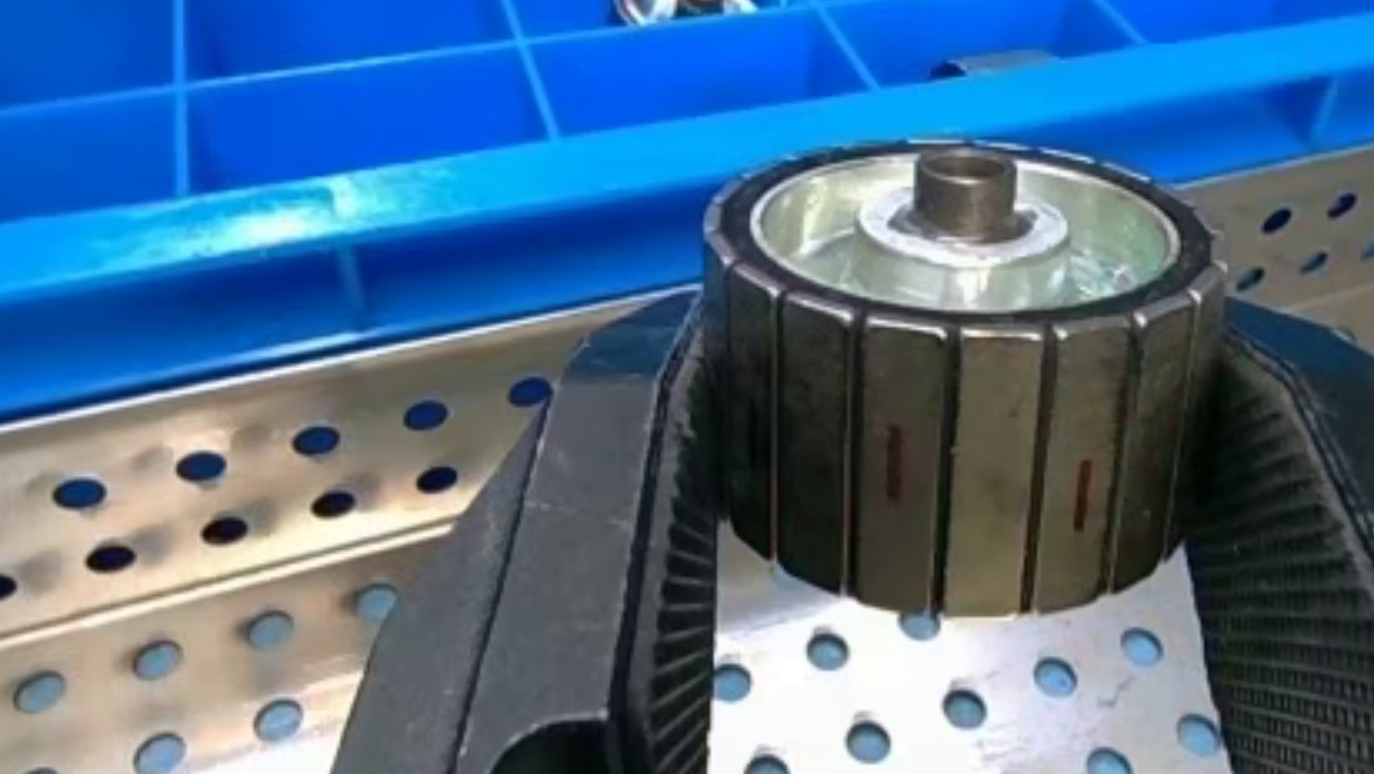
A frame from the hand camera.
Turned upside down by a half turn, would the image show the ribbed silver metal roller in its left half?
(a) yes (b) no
(a)

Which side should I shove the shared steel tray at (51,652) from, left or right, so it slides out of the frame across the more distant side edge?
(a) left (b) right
(a)

